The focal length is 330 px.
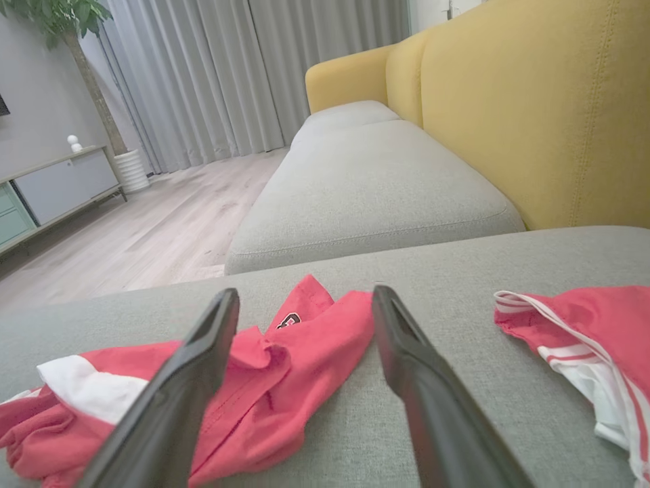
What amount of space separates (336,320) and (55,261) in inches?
88.63

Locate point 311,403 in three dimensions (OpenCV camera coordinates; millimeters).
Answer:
(-9, 104, 209)

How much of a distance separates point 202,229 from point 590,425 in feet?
6.034

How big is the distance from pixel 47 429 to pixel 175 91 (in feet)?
13.160

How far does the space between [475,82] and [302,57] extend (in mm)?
2975

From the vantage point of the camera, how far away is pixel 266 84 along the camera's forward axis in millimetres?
3467

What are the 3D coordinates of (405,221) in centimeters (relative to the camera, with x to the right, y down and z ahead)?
(13.8, -3.7, 59.5)

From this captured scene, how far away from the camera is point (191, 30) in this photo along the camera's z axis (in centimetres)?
328.4

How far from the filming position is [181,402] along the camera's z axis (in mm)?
65

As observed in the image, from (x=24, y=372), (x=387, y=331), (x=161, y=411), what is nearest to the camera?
(x=161, y=411)

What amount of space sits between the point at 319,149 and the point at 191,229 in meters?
1.021

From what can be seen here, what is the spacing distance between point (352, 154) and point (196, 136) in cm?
325.5

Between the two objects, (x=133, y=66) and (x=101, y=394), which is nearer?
(x=101, y=394)

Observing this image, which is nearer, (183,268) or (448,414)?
(448,414)

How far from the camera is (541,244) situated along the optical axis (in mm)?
409

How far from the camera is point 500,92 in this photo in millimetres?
692

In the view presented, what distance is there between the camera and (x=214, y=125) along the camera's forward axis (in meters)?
3.680

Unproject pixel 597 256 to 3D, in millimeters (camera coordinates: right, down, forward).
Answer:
(286, 14, 363)

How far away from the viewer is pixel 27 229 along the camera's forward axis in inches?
76.01

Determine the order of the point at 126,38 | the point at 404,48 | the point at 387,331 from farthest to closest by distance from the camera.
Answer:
the point at 126,38 > the point at 404,48 > the point at 387,331

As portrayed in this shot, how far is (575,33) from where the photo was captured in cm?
47.0

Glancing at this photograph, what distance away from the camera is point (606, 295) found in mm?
253
